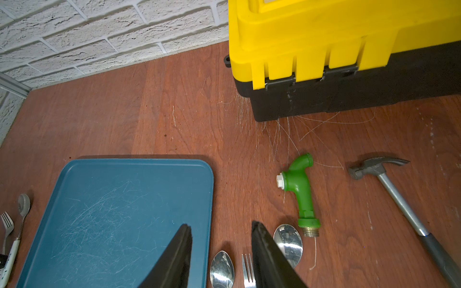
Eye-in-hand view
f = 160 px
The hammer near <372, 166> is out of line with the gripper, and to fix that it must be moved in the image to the left.
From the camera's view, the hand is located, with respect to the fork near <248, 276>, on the left.
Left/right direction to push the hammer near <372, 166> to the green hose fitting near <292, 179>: left.
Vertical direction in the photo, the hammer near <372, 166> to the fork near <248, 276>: down.
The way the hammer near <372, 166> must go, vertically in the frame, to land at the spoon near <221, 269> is down.
